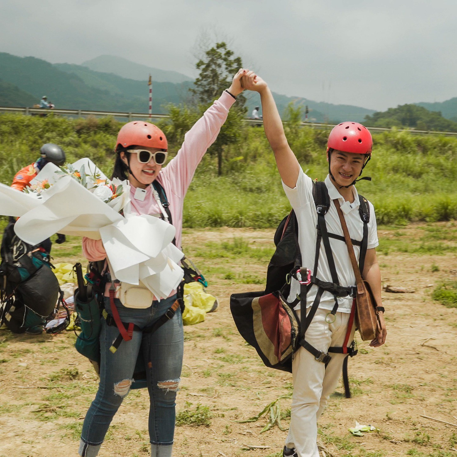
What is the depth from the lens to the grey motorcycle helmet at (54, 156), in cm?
629.7
